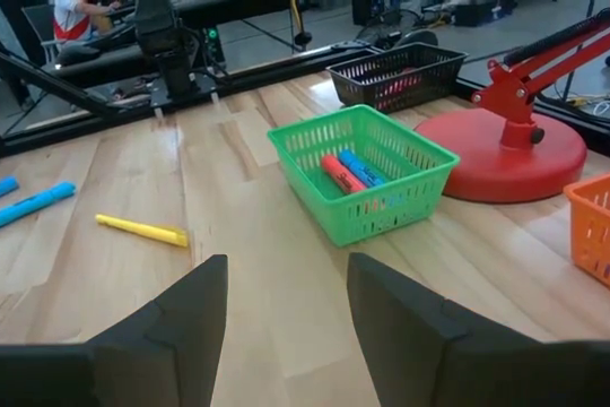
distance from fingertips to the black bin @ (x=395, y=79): 438 millimeters.
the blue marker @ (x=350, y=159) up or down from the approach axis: Down.
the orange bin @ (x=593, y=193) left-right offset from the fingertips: 204 millimeters to the right.
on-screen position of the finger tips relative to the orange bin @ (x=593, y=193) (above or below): Below.
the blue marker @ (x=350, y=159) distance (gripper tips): 291 millimeters.
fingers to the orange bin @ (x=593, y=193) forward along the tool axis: 122 millimeters.
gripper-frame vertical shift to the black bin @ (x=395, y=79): 44 millimeters up.
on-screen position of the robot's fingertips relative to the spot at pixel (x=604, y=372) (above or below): Above.
